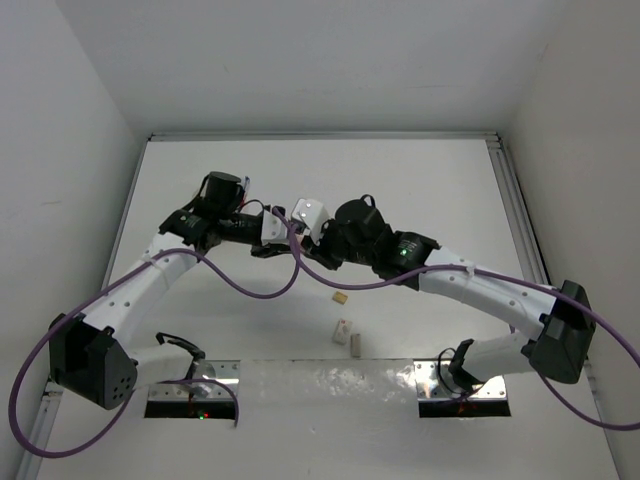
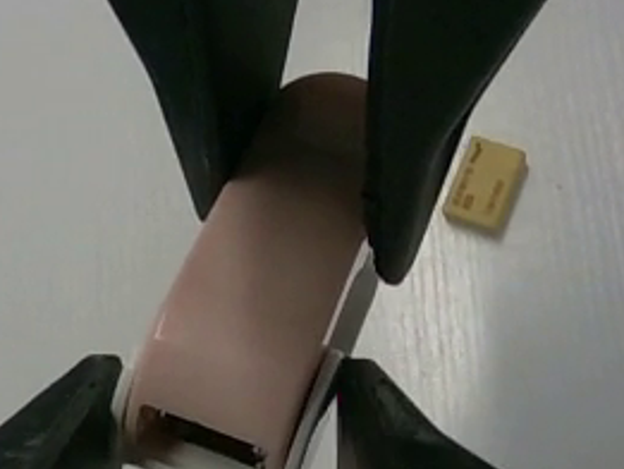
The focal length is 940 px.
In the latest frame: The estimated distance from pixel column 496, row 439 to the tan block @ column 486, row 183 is 9.5 cm.
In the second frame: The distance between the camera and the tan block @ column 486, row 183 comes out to 35.6 cm.
